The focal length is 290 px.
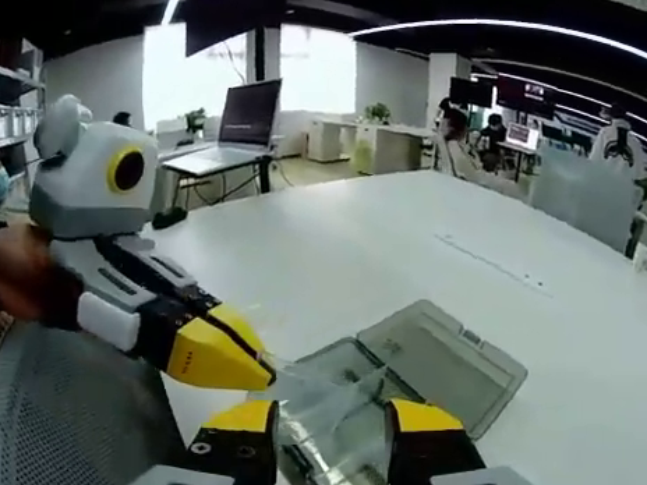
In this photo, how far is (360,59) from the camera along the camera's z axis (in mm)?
5086

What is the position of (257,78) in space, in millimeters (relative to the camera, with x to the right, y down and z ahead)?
(-231, -591, 920)

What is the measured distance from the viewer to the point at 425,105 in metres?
6.240

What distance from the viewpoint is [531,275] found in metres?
0.488

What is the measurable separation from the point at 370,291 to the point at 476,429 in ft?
0.889

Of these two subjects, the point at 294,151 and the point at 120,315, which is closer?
the point at 120,315

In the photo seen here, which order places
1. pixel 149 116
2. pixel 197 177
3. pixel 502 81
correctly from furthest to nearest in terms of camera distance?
pixel 149 116 > pixel 502 81 > pixel 197 177

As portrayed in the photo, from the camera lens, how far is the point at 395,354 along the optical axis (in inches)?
11.13

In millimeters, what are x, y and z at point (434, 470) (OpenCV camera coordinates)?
(30, 58, 56)

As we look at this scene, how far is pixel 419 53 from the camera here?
5.490 meters

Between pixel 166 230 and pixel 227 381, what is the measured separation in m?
0.631

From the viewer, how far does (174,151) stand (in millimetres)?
2099

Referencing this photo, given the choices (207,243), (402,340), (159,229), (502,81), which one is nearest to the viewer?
(402,340)

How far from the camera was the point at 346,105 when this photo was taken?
17.455ft

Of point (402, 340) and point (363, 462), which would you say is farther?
point (402, 340)

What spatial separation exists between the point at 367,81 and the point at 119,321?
6287 mm

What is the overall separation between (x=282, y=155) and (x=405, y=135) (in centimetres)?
215.1

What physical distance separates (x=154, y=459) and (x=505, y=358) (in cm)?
37.3

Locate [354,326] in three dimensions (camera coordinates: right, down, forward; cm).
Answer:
(4.1, 10.8, 36.8)

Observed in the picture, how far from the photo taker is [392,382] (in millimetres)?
248

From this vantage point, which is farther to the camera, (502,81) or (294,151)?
(294,151)

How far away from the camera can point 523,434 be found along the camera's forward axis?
0.205 metres

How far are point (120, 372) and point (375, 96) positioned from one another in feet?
20.738
